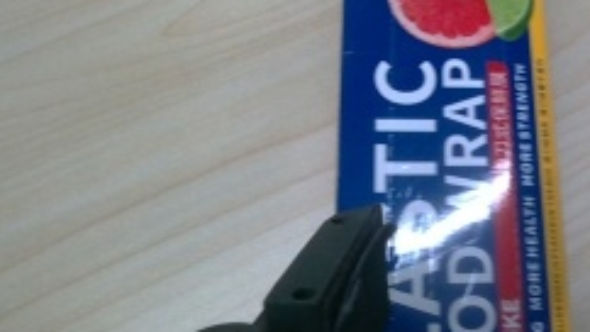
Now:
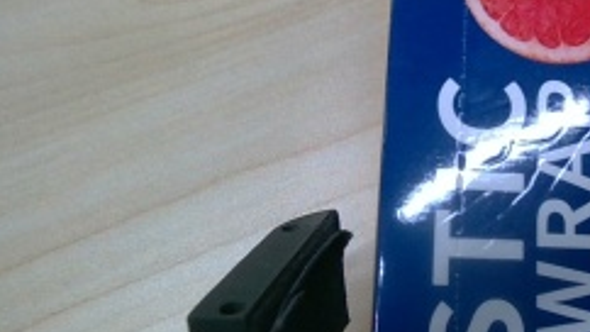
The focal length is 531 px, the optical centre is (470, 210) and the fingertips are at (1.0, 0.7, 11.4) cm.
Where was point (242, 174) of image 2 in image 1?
[244, 159]
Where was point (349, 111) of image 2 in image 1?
[322, 108]
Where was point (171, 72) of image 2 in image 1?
[187, 85]
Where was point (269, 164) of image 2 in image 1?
[264, 150]
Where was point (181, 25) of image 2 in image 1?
[194, 51]
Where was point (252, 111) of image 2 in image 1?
[249, 111]
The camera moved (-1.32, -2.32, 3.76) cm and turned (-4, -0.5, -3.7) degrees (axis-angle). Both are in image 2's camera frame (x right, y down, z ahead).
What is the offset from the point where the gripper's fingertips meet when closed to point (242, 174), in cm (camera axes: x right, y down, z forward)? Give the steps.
Match in image 1: (244, 159)
Lens distortion: small
Corrected for the turn = (244, 159) rotated by (4, 0.5, 3.7) degrees = (252, 107)
Shift in y = 107 − 174 = -67 px
Pixels from centre = 107 − 210 = -103 px
Depth = (focal length × move down − pixels from centre × move ahead) ÷ shift = (531 × (-2.32) − (-103) × 3.76) ÷ (-67) = (-1231.92 − (-387.28)) ÷ (-67) = -844.64 ÷ (-67) = 12.6 cm
Right of the camera = (x − centre x) × depth ÷ focal length = (242 − 470) × 12.6 ÷ 531 = -5.4 cm
Down from the camera = (y − centre y) × depth ÷ focal length = (174 − 210) × 12.6 ÷ 531 = -0.9 cm
From the fingertips = (right, down, depth) − fingertips = (-5.4, -0.9, 12.6) − (1.0, 0.7, 11.4) = (-6.4, -1.6, 1.2) cm
Between the fingers? no
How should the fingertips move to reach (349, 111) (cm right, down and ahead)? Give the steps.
Match in image 1: (322, 108)
Lens distortion: small
Corrected for the turn = (322, 108) rotated by (4, 0.5, 3.7) degrees = (333, 60)
Shift in y = 60 − 111 = -51 px
Pixels from centre = 60 − 210 = -150 px
Depth = (focal length × move down − pixels from centre × move ahead) ÷ shift = (531 × (-2.32) − (-150) × 3.76) ÷ (-51) = (-1231.92 − (-564)) ÷ (-51) = -667.92 ÷ (-51) = 13.1 cm
Right of the camera = (x − centre x) × depth ÷ focal length = (349 − 470) × 13.1 ÷ 531 = -3.0 cm
Down from the camera = (y − centre y) × depth ÷ focal length = (111 − 210) × 13.1 ÷ 531 = -2.4 cm
From the fingertips = (right, down, depth) − fingertips = (-3.0, -2.4, 13.1) − (1.0, 0.7, 11.4) = (-4.0, -3.1, 1.7) cm
Between the fingers? no
